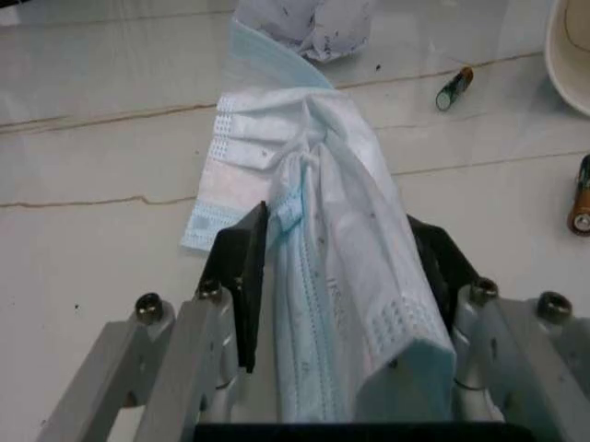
[request] Depth-wise, the surface at (x=407, y=64) or the surface at (x=34, y=183): which comes first?
[reply] surface at (x=34, y=183)
[request] The surface at (x=300, y=171) — depth, in mm? Digits only.
[reply] 148
[request] How far does the camera sit from the surface at (x=509, y=154), in mm? Digits only.
[reply] 160
[request] In this image, is the surface at (x=200, y=138) over 500mm away from the camera?
[reply] no
